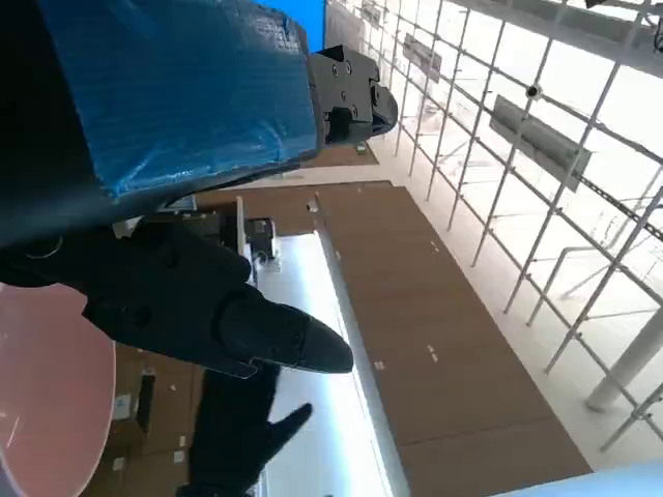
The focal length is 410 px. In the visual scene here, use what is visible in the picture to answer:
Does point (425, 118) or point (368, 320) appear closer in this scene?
point (368, 320)

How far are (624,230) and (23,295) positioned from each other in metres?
3.400

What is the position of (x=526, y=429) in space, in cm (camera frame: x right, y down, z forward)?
(113.7, 103.0, 232.9)

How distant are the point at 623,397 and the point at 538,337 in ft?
2.124

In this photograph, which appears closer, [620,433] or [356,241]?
[620,433]

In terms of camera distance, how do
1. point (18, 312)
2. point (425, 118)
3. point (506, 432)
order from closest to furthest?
point (18, 312) → point (506, 432) → point (425, 118)

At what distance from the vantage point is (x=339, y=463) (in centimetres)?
240.0

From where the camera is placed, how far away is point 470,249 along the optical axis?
381.6cm

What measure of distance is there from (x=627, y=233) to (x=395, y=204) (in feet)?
6.296

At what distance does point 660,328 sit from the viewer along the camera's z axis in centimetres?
230.2

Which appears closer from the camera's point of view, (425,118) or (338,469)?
(338,469)

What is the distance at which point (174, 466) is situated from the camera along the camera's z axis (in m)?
2.035

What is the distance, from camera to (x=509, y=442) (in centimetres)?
225.5

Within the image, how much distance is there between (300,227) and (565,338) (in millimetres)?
2322

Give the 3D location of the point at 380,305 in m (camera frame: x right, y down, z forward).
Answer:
(0.371, 0.402, 2.988)

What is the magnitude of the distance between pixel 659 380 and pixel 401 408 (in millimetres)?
1616

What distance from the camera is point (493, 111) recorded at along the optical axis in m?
3.839

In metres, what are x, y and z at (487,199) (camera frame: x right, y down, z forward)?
(1.546, -0.510, 3.983)

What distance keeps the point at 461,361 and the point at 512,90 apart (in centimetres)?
253.5

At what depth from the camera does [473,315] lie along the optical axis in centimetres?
299.9

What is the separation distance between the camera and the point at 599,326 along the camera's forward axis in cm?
295.3

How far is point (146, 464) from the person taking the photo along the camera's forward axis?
2.022 meters

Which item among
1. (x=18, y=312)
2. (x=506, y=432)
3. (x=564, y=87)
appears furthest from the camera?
(x=564, y=87)
